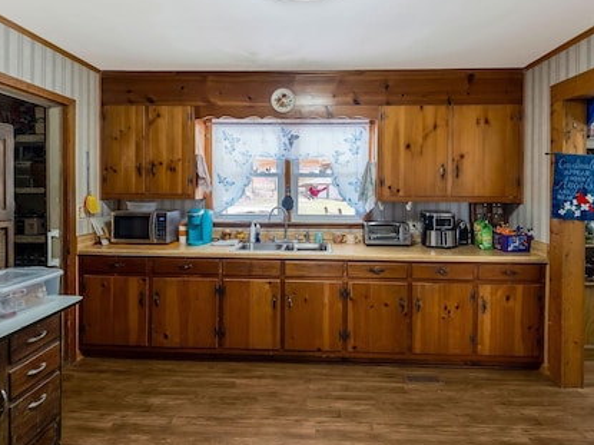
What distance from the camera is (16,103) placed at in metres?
3.51

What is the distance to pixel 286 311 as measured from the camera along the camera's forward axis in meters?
3.34

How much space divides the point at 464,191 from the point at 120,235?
3.01 metres

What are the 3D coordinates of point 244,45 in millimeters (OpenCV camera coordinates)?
(-381, -1282, 2855)

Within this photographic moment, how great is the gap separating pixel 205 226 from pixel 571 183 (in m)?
2.91

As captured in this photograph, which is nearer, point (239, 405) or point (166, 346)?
point (239, 405)

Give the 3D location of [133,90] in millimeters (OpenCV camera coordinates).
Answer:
(-1465, -1189, 3594)

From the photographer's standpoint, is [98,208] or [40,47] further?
[98,208]

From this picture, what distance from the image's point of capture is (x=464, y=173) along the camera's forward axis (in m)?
3.49

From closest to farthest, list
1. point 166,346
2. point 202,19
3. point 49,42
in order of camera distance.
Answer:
point 202,19 < point 49,42 < point 166,346

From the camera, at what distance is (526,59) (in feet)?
10.4

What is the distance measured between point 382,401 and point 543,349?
4.68 feet

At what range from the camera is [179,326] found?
3402 mm

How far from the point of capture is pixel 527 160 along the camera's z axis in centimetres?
341

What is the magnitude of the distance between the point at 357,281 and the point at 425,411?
1.01m

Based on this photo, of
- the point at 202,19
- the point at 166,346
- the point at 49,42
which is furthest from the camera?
the point at 166,346

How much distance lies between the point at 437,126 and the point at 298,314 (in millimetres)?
1967

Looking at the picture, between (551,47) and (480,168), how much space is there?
1037mm

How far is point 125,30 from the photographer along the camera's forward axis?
2.62m

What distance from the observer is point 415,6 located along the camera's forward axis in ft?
7.21

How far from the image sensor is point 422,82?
3.45 metres

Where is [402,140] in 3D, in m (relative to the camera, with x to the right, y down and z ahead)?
(0.92, -0.72, 3.50)
